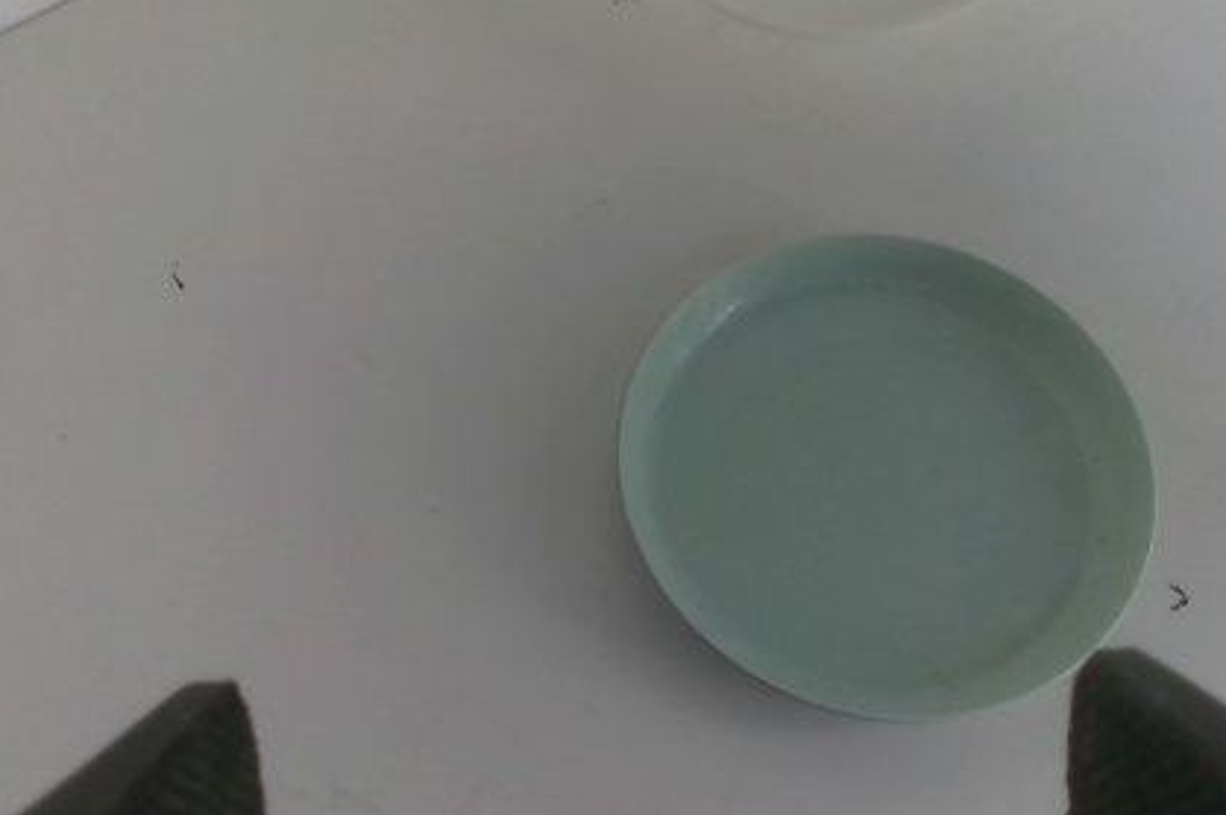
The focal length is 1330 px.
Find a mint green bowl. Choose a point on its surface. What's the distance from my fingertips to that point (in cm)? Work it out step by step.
Where the fingertips would meet: at (674, 777), depth ~ 11.9 cm
Mint green bowl: at (887, 461), depth ~ 48.8 cm
Forward = object depth - fingertip depth = 48.8 - 11.9 = 36.9 cm
Right of the fingertips ~ 9.1 cm
Down from the fingertips ~ -2.0 cm
Distance = sqrt(forward**2 + right**2 + down**2) = sqrt(36.9**2 + 9.1**2 + (-2.0)**2) = 38.1 cm
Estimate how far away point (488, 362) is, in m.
0.512
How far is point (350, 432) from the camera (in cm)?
49.1
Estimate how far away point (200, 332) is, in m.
0.508
